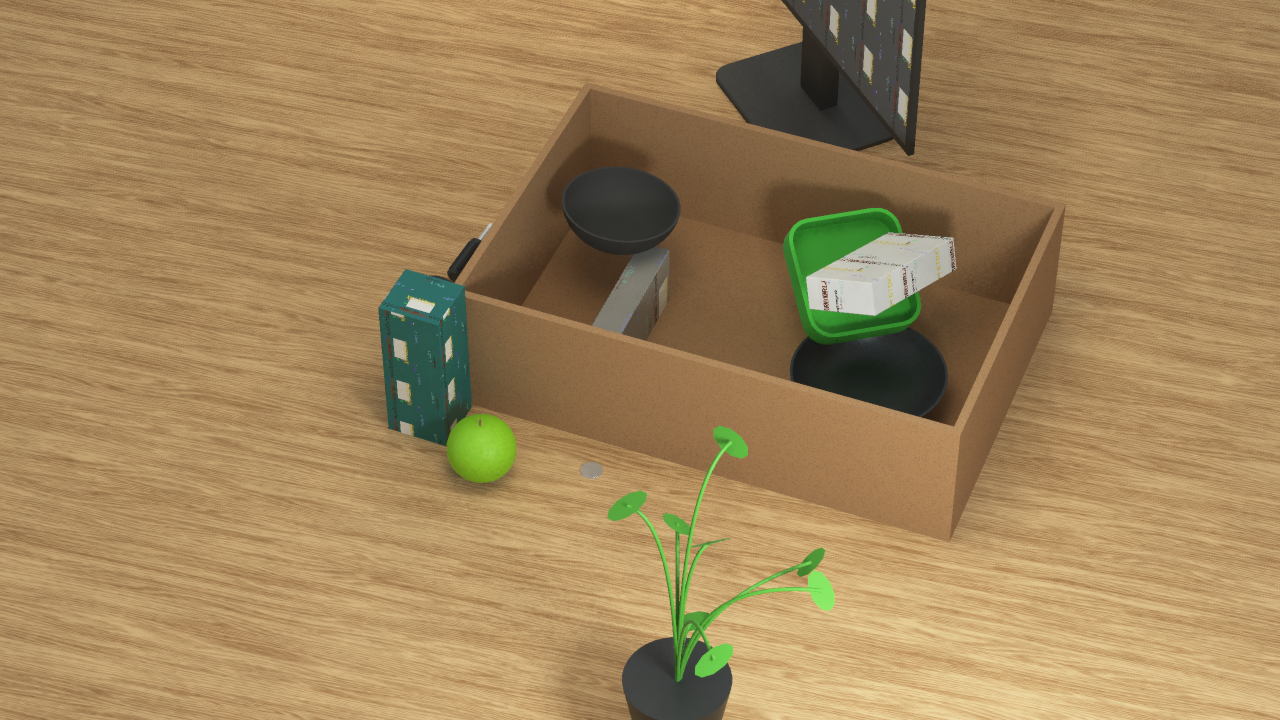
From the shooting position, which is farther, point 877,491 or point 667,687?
point 877,491

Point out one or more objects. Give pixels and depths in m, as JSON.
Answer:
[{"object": "box", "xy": [881, 273], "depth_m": 3.395}, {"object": "screwdriver", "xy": [465, 255], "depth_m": 3.668}]

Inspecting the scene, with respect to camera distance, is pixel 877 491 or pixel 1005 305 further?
pixel 1005 305

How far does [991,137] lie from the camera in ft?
12.647

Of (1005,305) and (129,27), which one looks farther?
(129,27)

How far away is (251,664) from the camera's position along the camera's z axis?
3.239 m

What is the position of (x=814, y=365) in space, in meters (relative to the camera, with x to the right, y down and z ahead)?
(0.203, 0.006, 3.528)

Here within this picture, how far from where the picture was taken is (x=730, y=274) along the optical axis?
12.037 ft

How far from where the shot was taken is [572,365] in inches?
134.05

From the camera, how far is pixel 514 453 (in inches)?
134.05

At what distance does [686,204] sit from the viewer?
3726 millimetres

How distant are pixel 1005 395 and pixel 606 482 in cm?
46.5

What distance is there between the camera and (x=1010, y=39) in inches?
157.35

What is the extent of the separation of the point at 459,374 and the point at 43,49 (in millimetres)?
900

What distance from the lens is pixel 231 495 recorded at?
134.44 inches

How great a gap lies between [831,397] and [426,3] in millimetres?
1051

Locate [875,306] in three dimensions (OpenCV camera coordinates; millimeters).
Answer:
(262, -59, 3376)

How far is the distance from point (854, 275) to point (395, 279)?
598 millimetres
